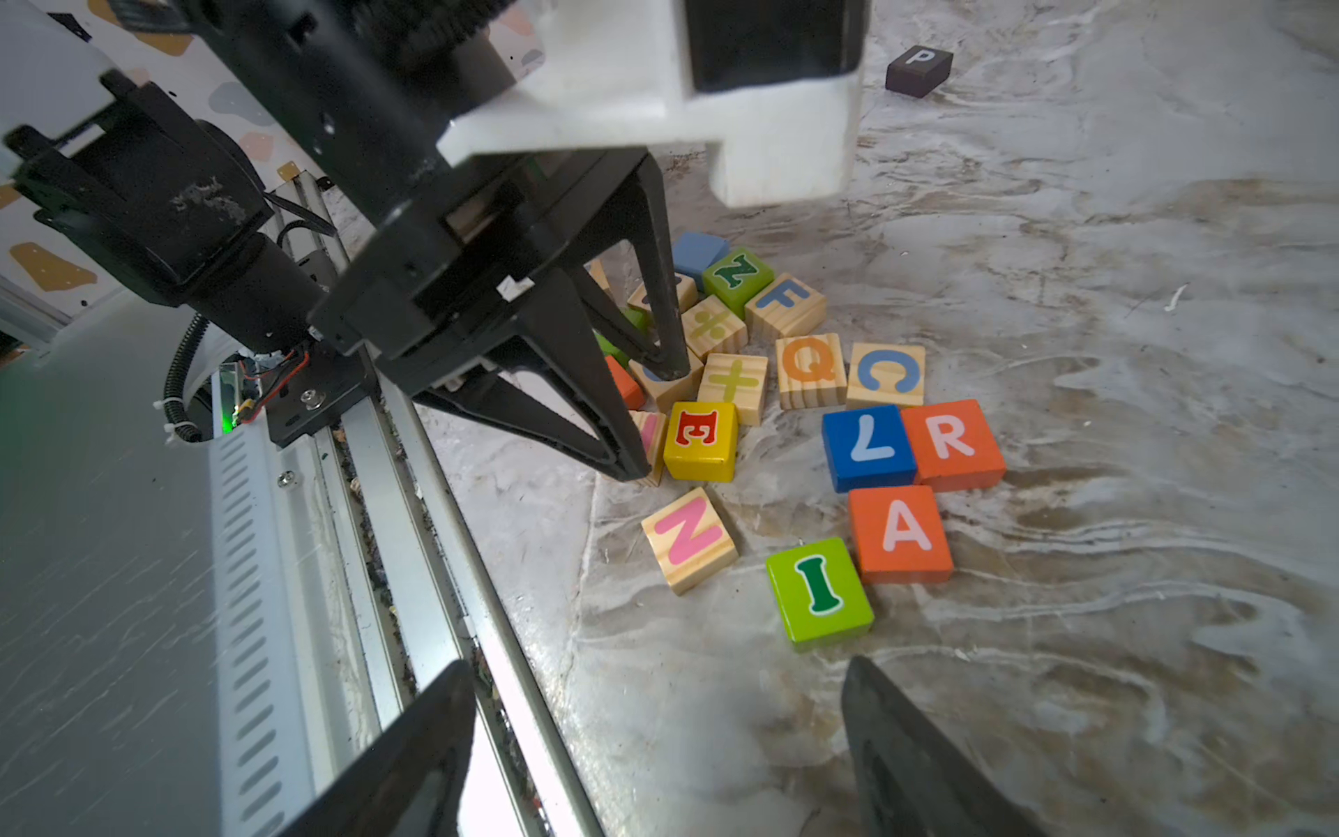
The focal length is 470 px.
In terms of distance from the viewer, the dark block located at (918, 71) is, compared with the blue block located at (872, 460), farther.
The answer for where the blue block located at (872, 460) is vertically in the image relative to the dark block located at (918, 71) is down.
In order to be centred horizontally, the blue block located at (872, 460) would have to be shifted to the left.
